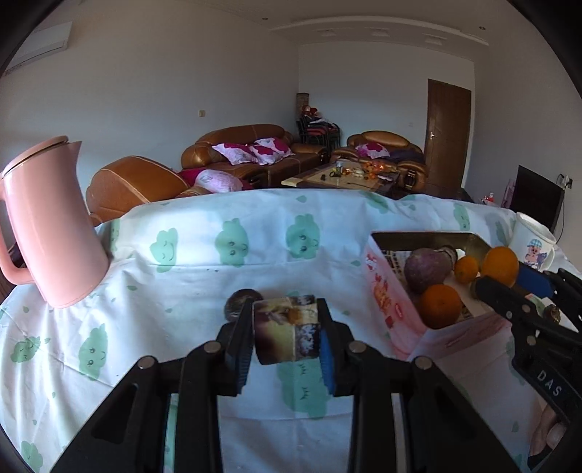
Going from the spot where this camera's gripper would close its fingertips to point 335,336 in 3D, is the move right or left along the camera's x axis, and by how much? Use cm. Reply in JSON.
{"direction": "right", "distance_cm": 2.2}

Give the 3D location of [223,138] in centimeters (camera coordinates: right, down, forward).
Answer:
(-74.6, -134.7, 240.0)

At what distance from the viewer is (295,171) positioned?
104.30 inches

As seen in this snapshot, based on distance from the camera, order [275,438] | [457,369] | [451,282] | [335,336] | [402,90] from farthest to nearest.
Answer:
[402,90] > [451,282] > [457,369] > [275,438] > [335,336]

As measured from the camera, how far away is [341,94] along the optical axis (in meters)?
3.483

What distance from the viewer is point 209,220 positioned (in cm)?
28.4

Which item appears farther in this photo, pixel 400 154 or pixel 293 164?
pixel 400 154

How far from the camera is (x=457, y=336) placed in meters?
0.131

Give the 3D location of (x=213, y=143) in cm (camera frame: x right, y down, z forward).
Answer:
(-82.6, -123.3, 230.0)

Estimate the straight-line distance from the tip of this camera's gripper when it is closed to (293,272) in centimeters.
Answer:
12.3

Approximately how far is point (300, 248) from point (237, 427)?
0.218 metres

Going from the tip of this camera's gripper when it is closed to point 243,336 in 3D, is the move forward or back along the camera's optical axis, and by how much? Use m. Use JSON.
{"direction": "back", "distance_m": 0.045}

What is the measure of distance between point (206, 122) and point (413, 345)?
3019 millimetres

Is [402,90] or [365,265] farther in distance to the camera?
[402,90]

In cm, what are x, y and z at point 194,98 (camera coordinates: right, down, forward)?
(-109.6, -182.8, 208.2)

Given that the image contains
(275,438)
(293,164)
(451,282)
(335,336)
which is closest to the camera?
(335,336)

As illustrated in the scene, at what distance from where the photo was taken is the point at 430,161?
10.917 ft

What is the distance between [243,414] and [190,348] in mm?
77

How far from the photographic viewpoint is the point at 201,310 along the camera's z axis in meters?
0.210

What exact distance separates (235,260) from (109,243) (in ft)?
0.755

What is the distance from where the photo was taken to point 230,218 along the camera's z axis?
0.936 ft

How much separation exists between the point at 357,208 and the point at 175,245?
25.1cm

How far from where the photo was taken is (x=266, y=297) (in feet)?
0.731

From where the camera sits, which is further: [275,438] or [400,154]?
[400,154]

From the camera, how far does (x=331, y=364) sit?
0.075 meters

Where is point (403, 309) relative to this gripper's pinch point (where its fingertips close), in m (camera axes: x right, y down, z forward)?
(0.098, 0.015, 0.030)

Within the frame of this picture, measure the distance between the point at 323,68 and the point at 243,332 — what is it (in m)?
4.935
